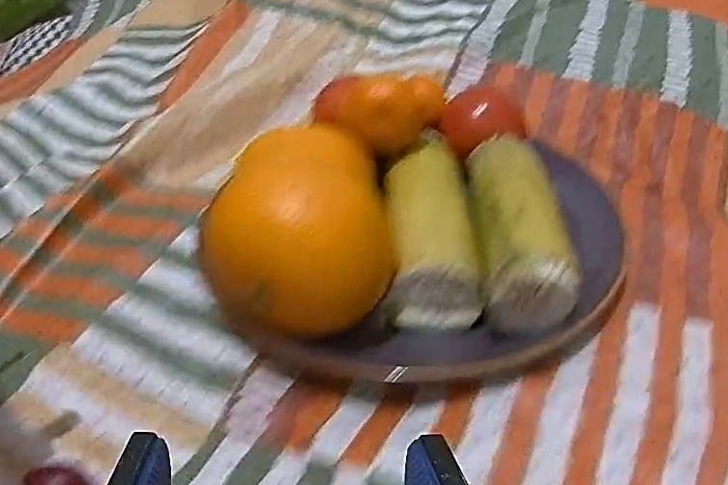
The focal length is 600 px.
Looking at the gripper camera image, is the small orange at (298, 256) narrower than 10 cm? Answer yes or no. Yes.
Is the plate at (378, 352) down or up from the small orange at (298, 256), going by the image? down
